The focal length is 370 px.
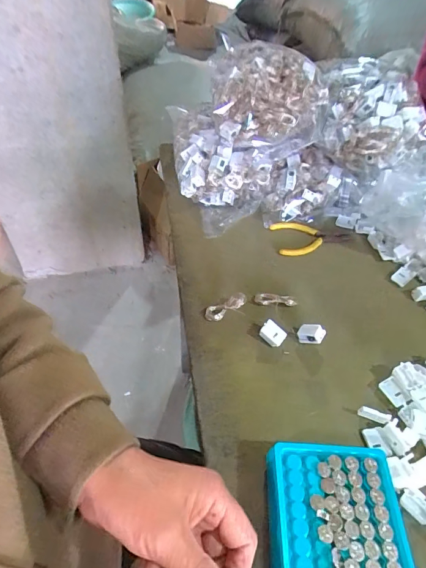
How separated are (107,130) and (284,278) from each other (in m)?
0.767

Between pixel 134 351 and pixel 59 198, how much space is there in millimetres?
529

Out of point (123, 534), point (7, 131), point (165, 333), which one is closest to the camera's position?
point (123, 534)

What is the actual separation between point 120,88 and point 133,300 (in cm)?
67.1

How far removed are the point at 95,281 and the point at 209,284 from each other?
95.9 centimetres

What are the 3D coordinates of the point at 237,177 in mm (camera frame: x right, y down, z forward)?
(33, -146, 506)

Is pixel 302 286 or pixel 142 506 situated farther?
pixel 302 286

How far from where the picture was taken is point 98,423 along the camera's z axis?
0.257 m

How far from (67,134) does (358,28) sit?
1391mm

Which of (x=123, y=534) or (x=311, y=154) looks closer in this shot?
(x=123, y=534)

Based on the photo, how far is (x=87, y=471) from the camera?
234 mm

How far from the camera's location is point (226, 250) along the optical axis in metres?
0.507

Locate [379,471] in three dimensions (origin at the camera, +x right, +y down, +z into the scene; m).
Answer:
(0.136, 0.153, 0.300)

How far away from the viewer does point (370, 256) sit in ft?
1.683

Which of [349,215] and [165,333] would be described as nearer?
[349,215]

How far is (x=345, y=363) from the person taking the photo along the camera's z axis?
406mm

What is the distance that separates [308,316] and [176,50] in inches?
65.83

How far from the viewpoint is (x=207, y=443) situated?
1.115 ft

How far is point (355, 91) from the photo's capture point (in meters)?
0.469

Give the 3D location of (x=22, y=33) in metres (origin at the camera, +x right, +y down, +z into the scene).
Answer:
(-0.397, -0.522, 0.766)

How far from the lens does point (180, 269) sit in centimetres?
48.0

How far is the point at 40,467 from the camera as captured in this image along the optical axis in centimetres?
25.4

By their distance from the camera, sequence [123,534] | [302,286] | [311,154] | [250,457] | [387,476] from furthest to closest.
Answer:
[311,154] > [302,286] > [250,457] > [387,476] > [123,534]
